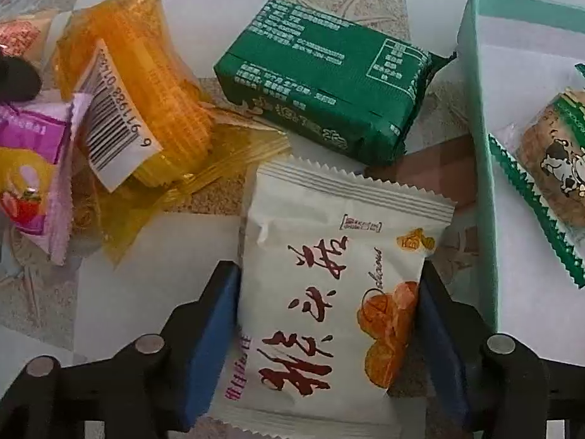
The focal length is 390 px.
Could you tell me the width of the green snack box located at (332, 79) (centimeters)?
About 4.6 cm, judging by the image.

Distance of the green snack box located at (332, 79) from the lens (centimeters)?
It's about 12.9 cm away.

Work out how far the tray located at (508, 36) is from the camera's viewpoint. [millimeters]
Roughly 152 mm from the viewpoint.

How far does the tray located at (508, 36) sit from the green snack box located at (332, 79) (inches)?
Looks like 3.4 in.

